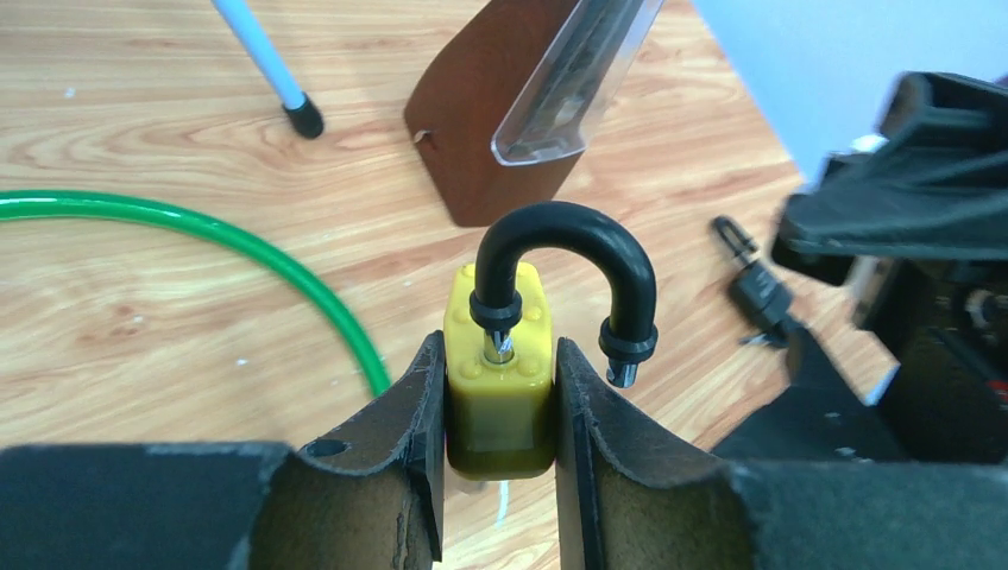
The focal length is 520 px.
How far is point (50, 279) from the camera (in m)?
0.24
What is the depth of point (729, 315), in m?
0.46
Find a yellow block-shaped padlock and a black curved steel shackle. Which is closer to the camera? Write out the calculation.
Yellow block-shaped padlock: pixel (502, 418), depth ≈ 11.4 cm
Black curved steel shackle: pixel (568, 226), depth ≈ 8.9 cm
Comparison: 8.9 < 11.4
Closer: black curved steel shackle
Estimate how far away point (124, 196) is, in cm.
26.7
